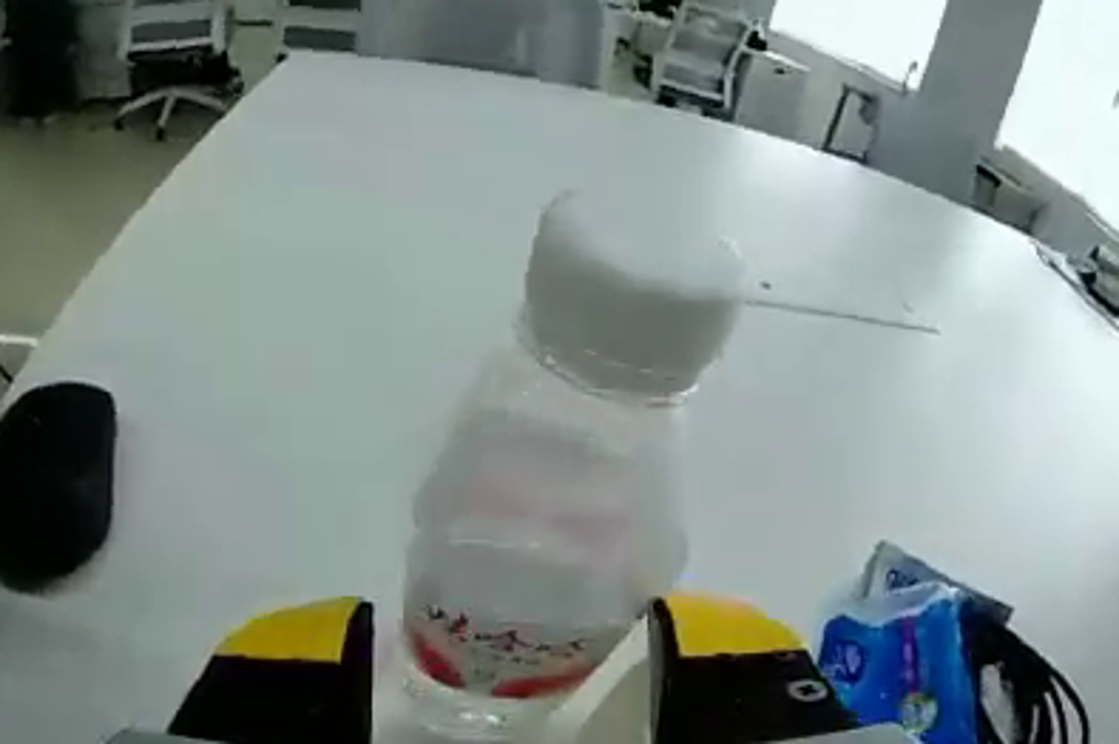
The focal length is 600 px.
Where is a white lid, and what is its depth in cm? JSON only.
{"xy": [637, 288], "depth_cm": 7.0}
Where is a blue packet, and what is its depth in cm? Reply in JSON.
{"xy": [896, 660], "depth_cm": 18.0}
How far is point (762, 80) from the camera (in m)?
3.01
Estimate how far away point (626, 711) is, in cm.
18.6
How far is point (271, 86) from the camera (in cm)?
66.7
